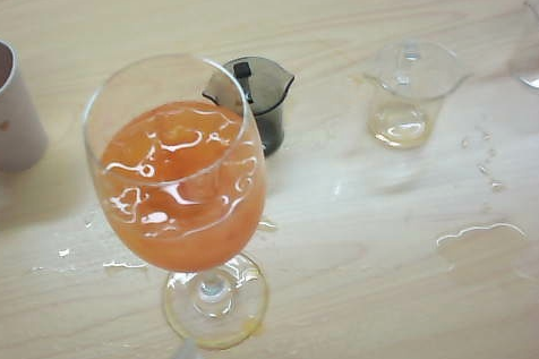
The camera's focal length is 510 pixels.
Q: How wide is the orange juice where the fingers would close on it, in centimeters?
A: approx. 7.1cm
